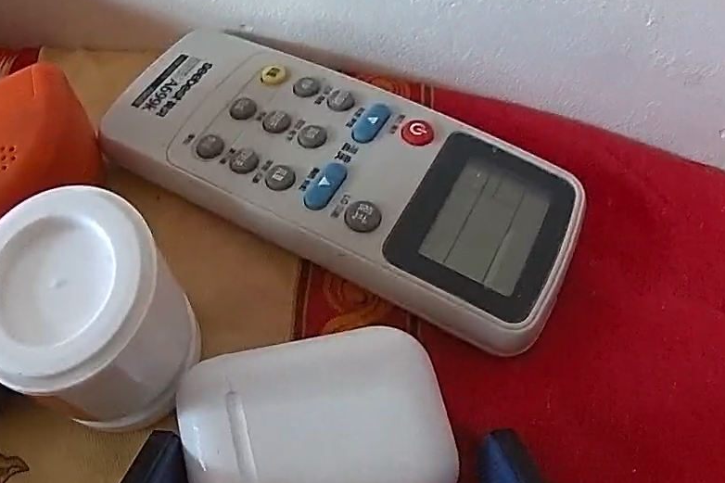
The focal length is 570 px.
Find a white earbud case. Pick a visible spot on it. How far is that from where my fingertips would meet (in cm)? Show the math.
Where the fingertips would meet: at (341, 451), depth ~ 12.9 cm
White earbud case: at (312, 441), depth ~ 11.1 cm
Ahead = object depth - fingertip depth = 11.1 - 12.9 = -1.8 cm
Right of the fingertips ~ -0.6 cm
Down from the fingertips ~ -0.7 cm
Total distance = sqrt(ahead**2 + right**2 + down**2) = sqrt((-1.8)**2 + (-0.6)**2 + (-0.7)**2) = 2.0 cm
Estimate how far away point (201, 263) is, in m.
0.150
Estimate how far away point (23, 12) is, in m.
0.174
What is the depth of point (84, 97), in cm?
17.7
